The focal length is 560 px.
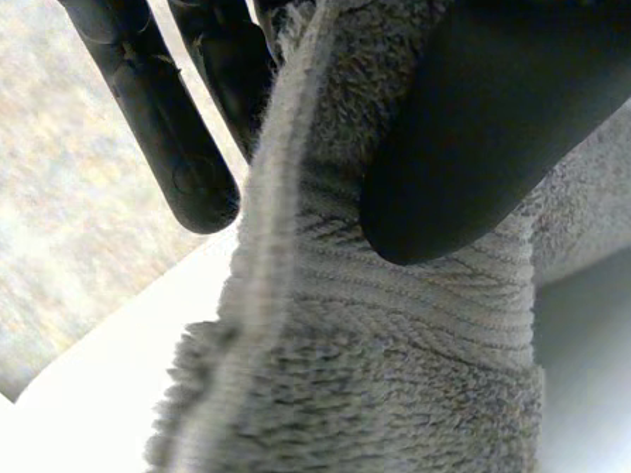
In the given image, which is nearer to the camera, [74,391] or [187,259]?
[74,391]

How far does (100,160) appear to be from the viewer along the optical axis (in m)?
0.677

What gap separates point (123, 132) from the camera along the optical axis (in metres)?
0.677

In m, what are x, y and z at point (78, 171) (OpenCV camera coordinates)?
(-0.278, -0.077, 0.673)

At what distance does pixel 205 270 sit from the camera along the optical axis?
0.668m

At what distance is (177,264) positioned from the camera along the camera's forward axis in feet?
2.412

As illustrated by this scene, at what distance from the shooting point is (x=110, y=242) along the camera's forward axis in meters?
0.705

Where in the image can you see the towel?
(362, 408)

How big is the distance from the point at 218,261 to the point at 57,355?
0.242 m

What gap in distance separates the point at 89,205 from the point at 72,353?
0.602 ft

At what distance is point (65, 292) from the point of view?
27.71 inches

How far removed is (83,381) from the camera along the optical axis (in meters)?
0.612

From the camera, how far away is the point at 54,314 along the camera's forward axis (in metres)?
0.706

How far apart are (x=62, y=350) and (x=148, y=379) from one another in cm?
25.9

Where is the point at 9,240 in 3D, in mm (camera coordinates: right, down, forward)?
(-353, 4, 670)

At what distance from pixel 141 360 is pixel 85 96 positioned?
12.30 inches

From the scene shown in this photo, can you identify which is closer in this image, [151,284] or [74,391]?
[74,391]
